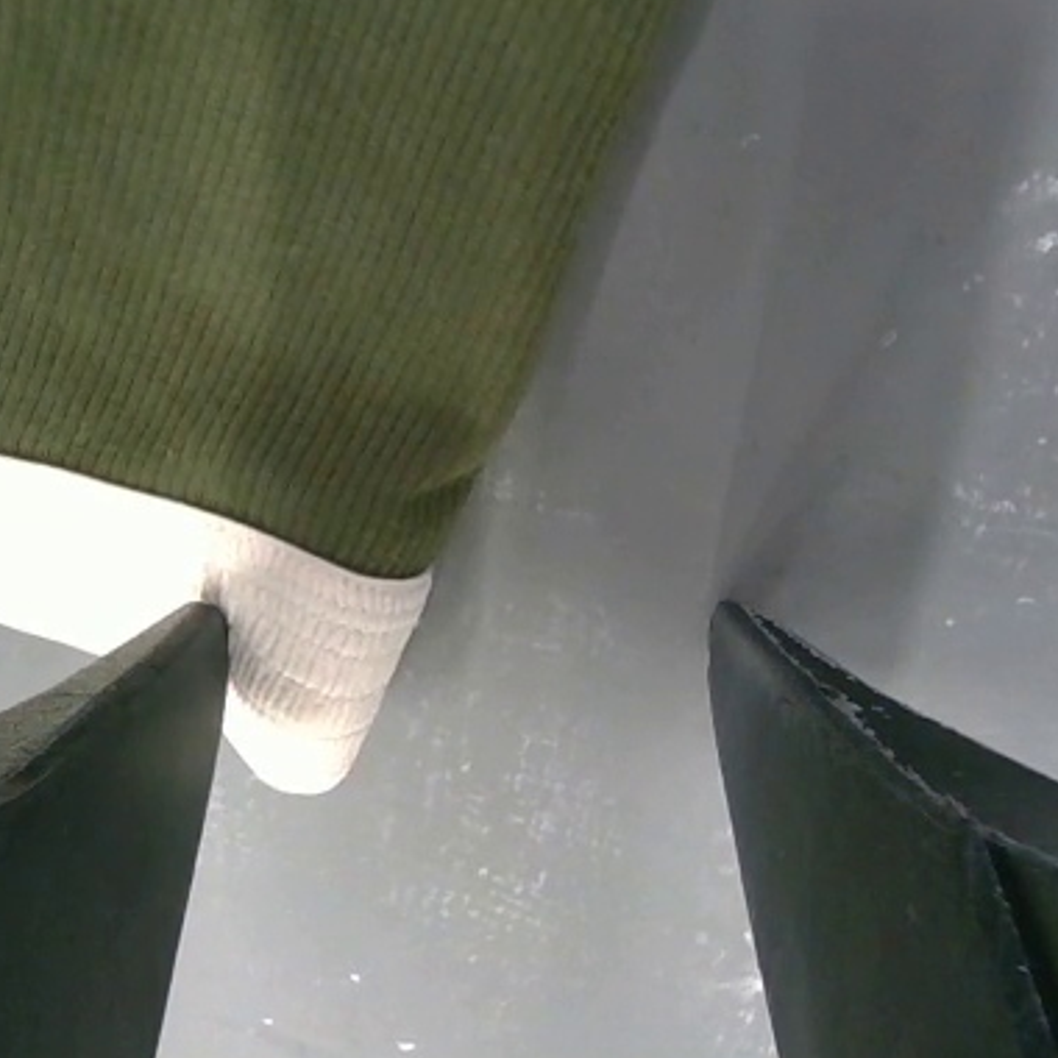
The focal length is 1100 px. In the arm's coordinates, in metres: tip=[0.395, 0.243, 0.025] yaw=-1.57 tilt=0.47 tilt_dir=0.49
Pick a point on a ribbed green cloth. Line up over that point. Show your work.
Ribbed green cloth: pixel (151, 146)
Going straight down, the gripper lands at: (485, 586)
Offset right in the image ≈ -0.036 m
Offset up in the image ≈ 0.063 m
Image right, in the arm's axes = (cos(yaw), sin(yaw)) = (cos(-1.57), sin(-1.57)) = (0.001, -1.000)
Image up, in the arm's axes = (-sin(yaw), cos(yaw)) = (1.000, 0.001)
Move = offset right × image right + offset up × image up = -0.036 × (0.001, -1.000) + 0.063 × (1.000, 0.001) = (0.063, 0.036) m
Goal = tip + move = (0.395, 0.243) + (0.063, 0.036) = (0.458, 0.279) m
Length of the move = √(0.063² + 0.036²) = 0.073 m
Already lined up (within 0.02 m)? 0.073 ≥ 0.02, so no
